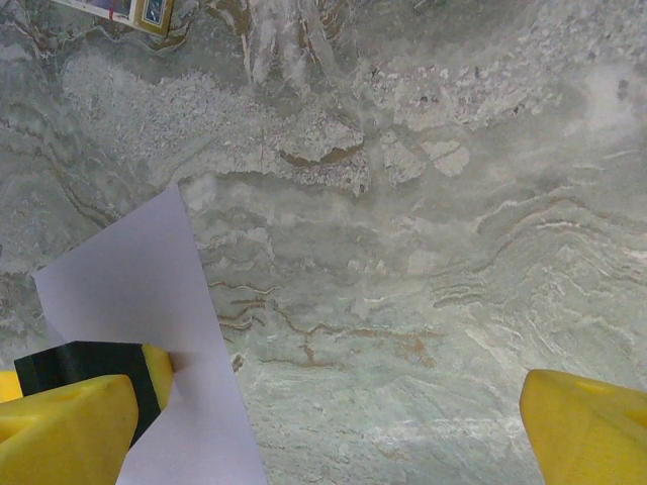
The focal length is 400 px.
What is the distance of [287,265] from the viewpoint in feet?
0.583

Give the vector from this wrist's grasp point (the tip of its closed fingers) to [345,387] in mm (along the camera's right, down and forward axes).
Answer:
(8, 27, 76)

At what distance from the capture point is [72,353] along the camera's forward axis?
0.560ft

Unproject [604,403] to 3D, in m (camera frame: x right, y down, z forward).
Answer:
(0.052, 0.030, 0.072)

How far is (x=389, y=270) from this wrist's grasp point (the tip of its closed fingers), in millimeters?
68

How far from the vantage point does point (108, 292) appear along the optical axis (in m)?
0.259

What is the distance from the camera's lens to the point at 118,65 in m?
0.226

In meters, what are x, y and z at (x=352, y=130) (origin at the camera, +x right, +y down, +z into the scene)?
(0.011, -0.044, 0.154)

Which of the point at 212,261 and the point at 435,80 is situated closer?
the point at 435,80

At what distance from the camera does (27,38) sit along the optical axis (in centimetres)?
27.7

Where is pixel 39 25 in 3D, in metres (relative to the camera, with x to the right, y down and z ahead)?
(-0.194, -0.148, 0.267)

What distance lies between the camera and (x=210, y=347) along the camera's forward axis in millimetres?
212

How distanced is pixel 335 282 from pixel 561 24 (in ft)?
0.379

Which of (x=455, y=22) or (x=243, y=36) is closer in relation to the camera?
(x=455, y=22)

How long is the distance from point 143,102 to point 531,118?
0.196 meters

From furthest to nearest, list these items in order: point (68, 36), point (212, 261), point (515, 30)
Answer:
point (68, 36) > point (212, 261) > point (515, 30)

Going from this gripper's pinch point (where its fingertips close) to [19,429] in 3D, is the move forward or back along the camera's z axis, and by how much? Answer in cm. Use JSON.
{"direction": "back", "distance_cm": 2.2}

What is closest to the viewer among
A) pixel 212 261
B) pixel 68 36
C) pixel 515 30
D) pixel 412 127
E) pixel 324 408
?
pixel 515 30

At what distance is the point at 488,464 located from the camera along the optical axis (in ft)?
0.460

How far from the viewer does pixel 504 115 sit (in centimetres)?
12.5

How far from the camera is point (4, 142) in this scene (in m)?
0.317

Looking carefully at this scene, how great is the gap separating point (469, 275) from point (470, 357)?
30mm

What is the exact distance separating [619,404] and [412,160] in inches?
3.74

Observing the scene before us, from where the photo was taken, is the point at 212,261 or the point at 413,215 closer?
the point at 413,215

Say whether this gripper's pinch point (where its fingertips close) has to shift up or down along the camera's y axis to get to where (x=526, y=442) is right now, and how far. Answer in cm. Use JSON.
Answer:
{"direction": "down", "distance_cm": 3.2}

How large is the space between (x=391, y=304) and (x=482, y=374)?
40mm

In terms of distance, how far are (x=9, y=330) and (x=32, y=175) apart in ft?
0.515
